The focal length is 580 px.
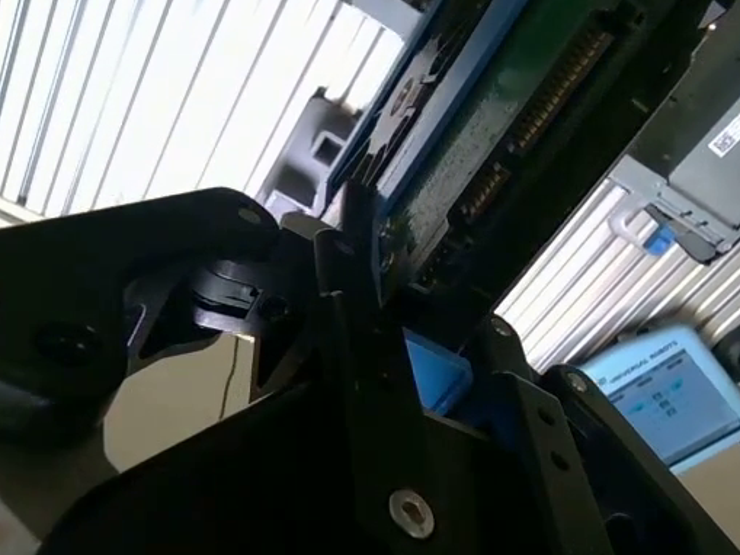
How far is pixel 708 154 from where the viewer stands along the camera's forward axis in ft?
1.148

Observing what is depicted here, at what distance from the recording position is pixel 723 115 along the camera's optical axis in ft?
1.112

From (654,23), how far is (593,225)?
48.6 centimetres

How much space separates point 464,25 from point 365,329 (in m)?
0.104

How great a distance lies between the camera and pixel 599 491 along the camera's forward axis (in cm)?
10.7

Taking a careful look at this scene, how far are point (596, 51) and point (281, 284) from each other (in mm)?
72

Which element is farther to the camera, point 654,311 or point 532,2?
point 654,311

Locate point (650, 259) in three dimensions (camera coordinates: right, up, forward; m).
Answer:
(0.281, 0.018, 0.571)

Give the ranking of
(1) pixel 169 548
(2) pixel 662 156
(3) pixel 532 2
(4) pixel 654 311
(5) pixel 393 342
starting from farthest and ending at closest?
(4) pixel 654 311
(2) pixel 662 156
(3) pixel 532 2
(5) pixel 393 342
(1) pixel 169 548

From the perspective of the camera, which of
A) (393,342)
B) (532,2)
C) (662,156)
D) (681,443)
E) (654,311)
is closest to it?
(393,342)

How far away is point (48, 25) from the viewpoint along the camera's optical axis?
472 mm

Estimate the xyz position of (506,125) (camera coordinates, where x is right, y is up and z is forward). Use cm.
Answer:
(2.6, 2.9, 11.0)

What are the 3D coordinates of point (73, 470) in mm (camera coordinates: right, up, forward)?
(-34, -22, 66)

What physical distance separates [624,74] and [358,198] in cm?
7.1

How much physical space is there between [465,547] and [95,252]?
0.066 meters

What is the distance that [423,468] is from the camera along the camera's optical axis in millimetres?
75

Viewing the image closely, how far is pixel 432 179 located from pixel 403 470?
0.254ft

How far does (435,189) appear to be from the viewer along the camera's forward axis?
0.424 feet

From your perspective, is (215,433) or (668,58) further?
(668,58)

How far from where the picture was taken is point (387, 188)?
15.2 cm

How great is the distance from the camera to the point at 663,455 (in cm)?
68.2

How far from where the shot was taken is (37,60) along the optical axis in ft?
1.599

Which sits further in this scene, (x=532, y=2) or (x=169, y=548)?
(x=532, y=2)
